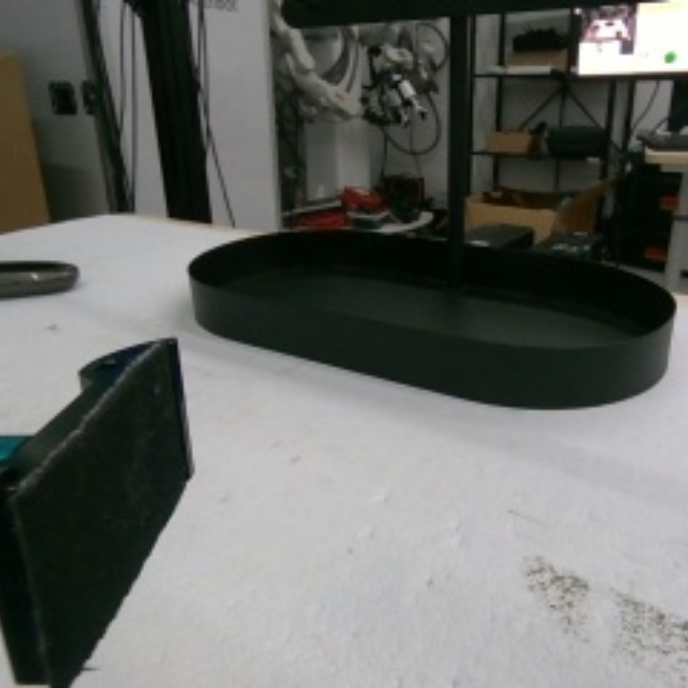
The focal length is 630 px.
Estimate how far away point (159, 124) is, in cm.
142.8
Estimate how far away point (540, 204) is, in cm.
283.8
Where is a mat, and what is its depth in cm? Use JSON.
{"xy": [428, 351], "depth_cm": 28.7}
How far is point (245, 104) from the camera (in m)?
2.488
